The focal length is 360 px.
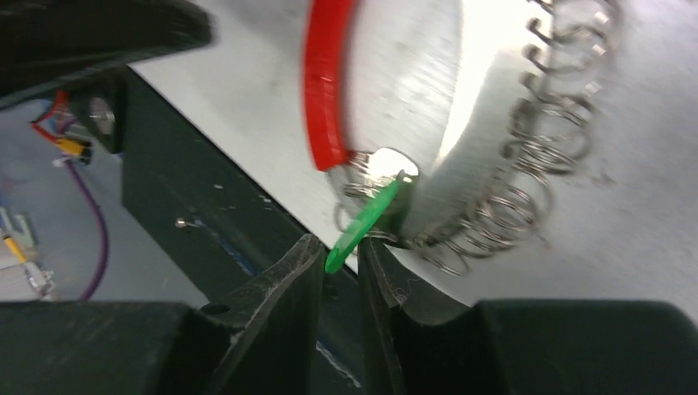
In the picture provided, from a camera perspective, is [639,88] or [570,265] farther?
[570,265]

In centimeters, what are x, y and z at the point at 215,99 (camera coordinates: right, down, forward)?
(-7.7, -5.7, 20.9)

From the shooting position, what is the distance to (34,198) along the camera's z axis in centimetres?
50.3

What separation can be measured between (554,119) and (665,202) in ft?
0.131

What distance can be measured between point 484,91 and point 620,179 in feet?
0.167

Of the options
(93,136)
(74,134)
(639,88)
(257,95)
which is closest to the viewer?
(639,88)

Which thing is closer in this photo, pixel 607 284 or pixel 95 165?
pixel 607 284

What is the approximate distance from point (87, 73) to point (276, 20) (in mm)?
86

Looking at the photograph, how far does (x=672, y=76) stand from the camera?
3.80 inches

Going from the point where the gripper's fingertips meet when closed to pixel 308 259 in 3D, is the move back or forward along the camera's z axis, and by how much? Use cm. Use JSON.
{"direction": "back", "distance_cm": 3.7}

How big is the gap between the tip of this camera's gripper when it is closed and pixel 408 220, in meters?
0.033

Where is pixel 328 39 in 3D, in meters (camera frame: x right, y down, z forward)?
(-0.007, -0.064, 0.144)

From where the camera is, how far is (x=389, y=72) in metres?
0.142

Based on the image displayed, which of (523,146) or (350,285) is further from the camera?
(350,285)

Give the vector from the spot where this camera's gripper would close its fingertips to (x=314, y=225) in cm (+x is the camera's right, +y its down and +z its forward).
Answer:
(-1.4, -0.2, 4.6)

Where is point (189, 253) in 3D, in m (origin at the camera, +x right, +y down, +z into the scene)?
(-0.126, 0.045, 0.286)

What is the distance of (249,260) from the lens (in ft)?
0.794

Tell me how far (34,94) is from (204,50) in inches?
4.27

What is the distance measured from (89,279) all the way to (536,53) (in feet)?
1.863

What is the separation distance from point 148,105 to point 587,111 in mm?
261

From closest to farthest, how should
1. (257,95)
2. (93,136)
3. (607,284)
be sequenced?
(607,284) < (257,95) < (93,136)

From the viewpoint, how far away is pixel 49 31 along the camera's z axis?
0.334 ft

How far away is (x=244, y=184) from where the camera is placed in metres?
0.219

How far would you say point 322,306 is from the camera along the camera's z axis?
8.46 inches

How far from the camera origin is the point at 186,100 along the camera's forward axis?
22.6 centimetres

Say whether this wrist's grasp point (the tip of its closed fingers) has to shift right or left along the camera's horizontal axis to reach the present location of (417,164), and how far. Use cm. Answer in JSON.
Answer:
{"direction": "right", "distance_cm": 3.3}

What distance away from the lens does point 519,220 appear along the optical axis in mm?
132
